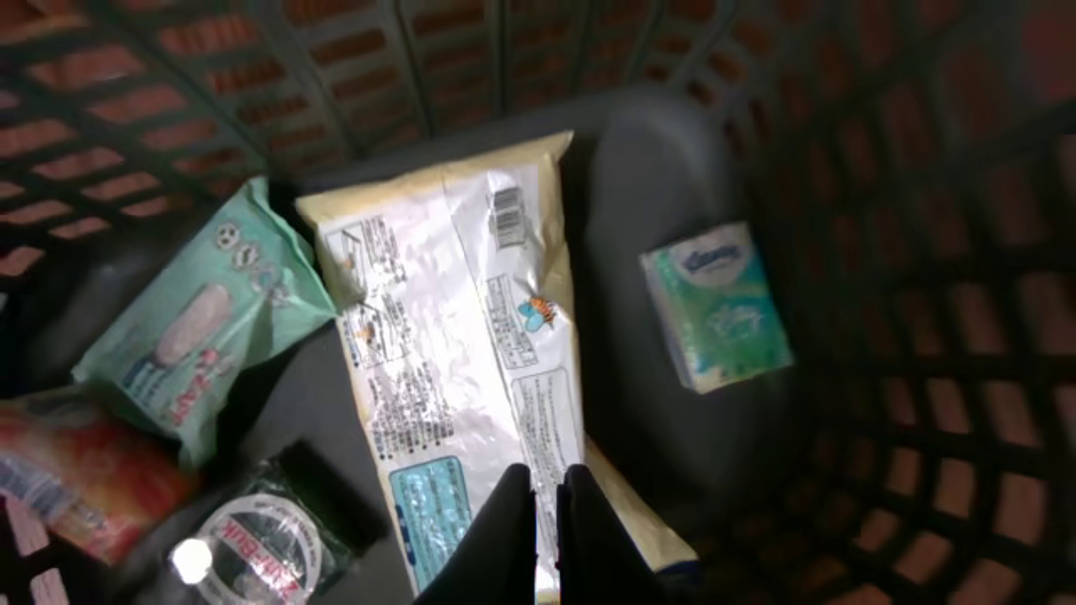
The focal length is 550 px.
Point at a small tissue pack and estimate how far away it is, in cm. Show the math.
Pixel: (717, 310)
Edges: (692, 238), (740, 380)
Size in the image = sqrt((740 - 692)^2 + (380 - 238)^2) = 150 px
Actual size ≈ 7.1 cm
Depth = focal length * actual size / size in the image = 550 * 7.1 / 150 = 26.0 cm
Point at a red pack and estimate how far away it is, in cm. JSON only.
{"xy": [69, 479], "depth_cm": 20.7}
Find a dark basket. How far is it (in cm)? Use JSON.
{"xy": [942, 252], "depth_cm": 18.5}
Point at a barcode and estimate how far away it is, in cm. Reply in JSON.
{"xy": [510, 214], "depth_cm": 23.6}
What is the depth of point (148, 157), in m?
0.21
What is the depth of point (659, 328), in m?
0.28
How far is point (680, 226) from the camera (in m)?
0.28
